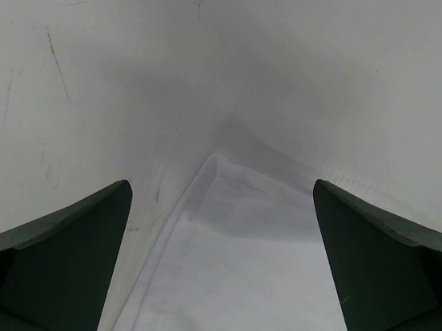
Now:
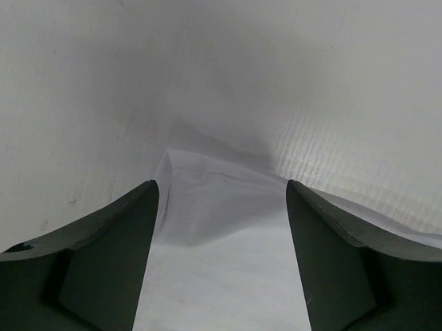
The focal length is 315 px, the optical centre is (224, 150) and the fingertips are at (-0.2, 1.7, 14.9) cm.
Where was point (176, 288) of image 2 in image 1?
[205, 277]
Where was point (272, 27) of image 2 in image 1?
[325, 48]
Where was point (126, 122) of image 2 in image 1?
[183, 120]
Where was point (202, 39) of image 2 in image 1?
[261, 53]
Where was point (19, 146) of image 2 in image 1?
[92, 126]
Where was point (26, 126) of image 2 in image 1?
[101, 110]
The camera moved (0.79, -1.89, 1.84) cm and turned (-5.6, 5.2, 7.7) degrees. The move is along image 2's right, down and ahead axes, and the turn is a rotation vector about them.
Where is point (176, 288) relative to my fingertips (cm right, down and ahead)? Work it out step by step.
Same point in image 1: (205, 277)
Lens distortion: small
Corrected for the turn = (205, 277) rotated by (5.6, -5.2, -7.7) degrees = (192, 247)
Parallax in y = 247 − 288 = -41 px
Pixels from centre = 247 − 150 = 97 px
Depth = (focal length × move down − pixels from centre × move ahead) ÷ parallax = (315 × (-1.89) − 97 × 1.84) ÷ (-41) = (-595.35 − 178.48) ÷ (-41) = -773.83 ÷ (-41) = 18.9 cm
Right of the camera = (x − centre x) × depth ÷ focal length = (176 − 224) × 18.9 ÷ 315 = -2.9 cm
Down from the camera = (y − centre y) × depth ÷ focal length = (288 − 150) × 18.9 ÷ 315 = 8.3 cm
From the fingertips = (right, down, depth) − fingertips = (-2.9, 8.3, 18.9) − (-0.2, 1.7, 14.9) = (-2.7, 6.6, 4.0) cm
If I closed now, would that point be between the fingertips? no
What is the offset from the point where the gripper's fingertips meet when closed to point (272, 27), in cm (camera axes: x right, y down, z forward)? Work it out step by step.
Same point in image 1: (325, 48)
Lens distortion: small
Corrected for the turn = (325, 48) rotated by (5.6, -5.2, -7.7) degrees = (281, 5)
Parallax in y = 5 − 27 = -22 px
Pixels from centre = 5 − 150 = -145 px
Depth = (focal length × move down − pixels from centre × move ahead) ÷ parallax = (315 × (-1.89) − (-145) × 1.84) ÷ (-22) = (-595.35 − (-266.8)) ÷ (-22) = -328.55 ÷ (-22) = 14.9 cm
Right of the camera = (x − centre x) × depth ÷ focal length = (272 − 224) × 14.9 ÷ 315 = 2.3 cm
Down from the camera = (y − centre y) × depth ÷ focal length = (27 − 150) × 14.9 ÷ 315 = -5.8 cm
From the fingertips = (right, down, depth) − fingertips = (2.3, -5.8, 14.9) − (-0.2, 1.7, 14.9) = (2.5, -7.5, 0.0) cm
If I closed now, would that point be between the fingertips? no
